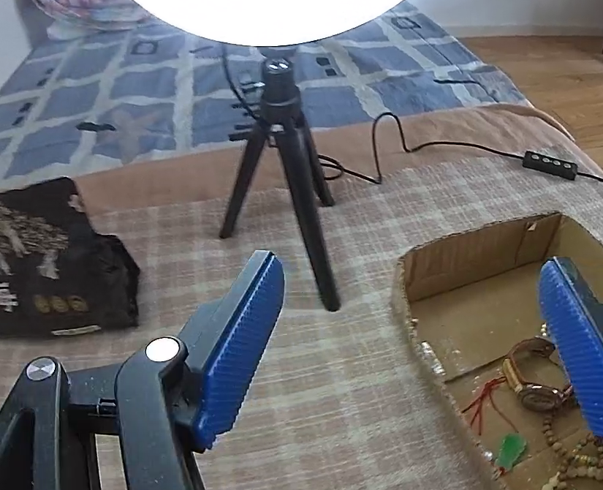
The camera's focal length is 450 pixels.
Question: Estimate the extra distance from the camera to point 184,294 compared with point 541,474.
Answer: 14.9 cm

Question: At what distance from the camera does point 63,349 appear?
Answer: 35.5 cm

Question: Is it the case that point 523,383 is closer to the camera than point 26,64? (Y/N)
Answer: Y

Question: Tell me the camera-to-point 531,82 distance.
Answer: 132.9 cm

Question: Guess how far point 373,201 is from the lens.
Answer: 46.7 cm

